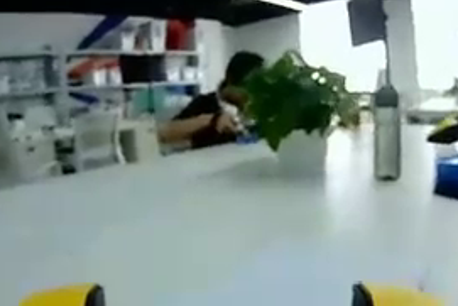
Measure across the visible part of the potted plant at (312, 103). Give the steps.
True size ≈ 25.8 cm
Edge pixels: (264, 138), (344, 81)
Size in the image = sqrt((344 - 264)^2 + (138 - 81)^2) = 98 px
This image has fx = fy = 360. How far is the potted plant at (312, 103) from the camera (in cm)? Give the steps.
Distance = focal length * true size / size in the image = 360 * 25.8 / 98 = 94.8 cm
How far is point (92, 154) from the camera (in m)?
3.002
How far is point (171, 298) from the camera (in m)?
0.399
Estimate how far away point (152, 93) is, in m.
4.346
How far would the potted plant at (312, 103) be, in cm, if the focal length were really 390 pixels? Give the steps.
Distance = focal length * true size / size in the image = 390 * 25.8 / 98 = 102.7 cm
